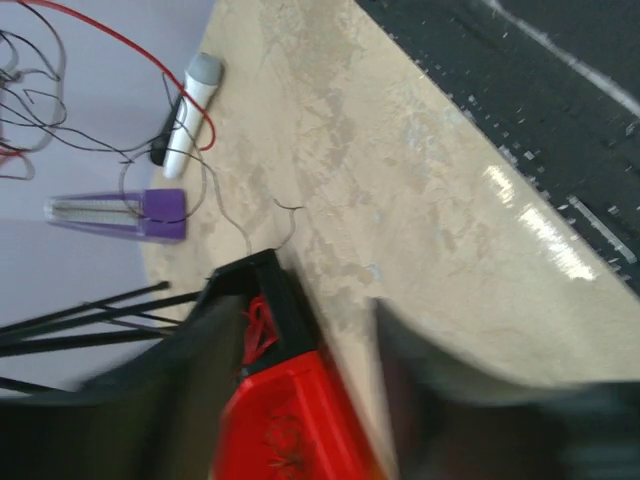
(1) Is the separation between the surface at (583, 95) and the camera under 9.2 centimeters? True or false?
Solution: false
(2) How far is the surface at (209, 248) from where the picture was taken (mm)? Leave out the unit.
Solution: 609
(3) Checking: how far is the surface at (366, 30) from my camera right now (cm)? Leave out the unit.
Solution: 36.0
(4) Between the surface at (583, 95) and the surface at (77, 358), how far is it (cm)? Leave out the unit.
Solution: 85.3
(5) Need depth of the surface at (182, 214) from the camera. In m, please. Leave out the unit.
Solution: 0.678
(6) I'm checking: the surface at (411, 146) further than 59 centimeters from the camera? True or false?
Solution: false
